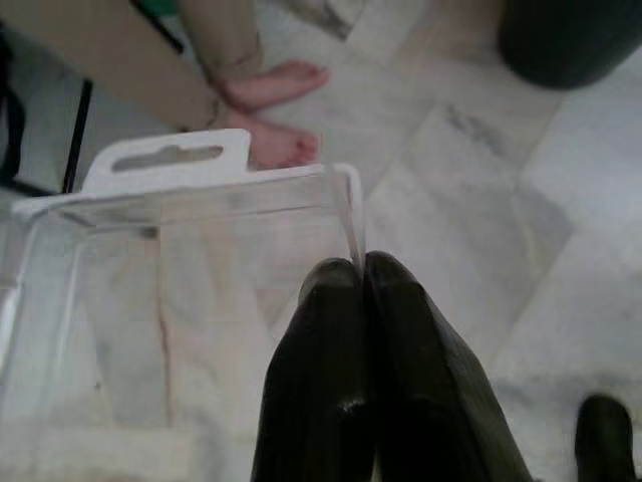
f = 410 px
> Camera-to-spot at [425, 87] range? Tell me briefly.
81.1 cm from the camera.
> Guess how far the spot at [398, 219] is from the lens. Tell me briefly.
Roughly 71.7 cm.
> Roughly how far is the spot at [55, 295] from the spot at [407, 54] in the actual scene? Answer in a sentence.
I get 85.1 cm.
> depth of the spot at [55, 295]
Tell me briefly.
Depth: 13.4 cm.
